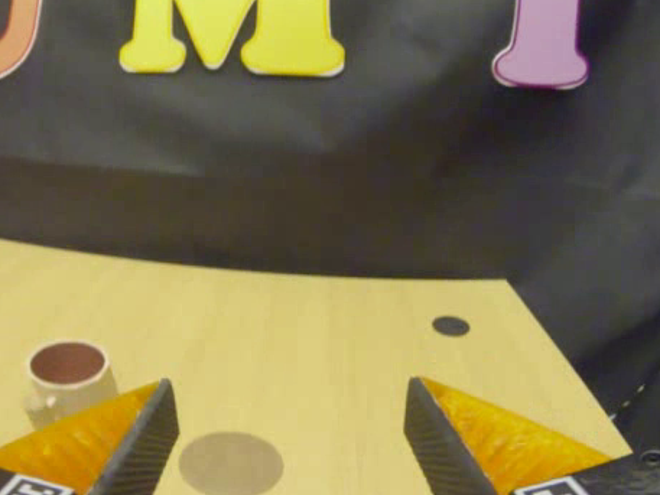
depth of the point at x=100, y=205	27.1 inches.
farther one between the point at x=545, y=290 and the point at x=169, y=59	The point at x=545, y=290.
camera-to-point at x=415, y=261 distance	28.8 inches.
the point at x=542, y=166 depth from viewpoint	25.4 inches.
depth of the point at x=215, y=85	23.9 inches.
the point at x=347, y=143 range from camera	25.2 inches.
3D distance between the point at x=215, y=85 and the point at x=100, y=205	11.7 inches.
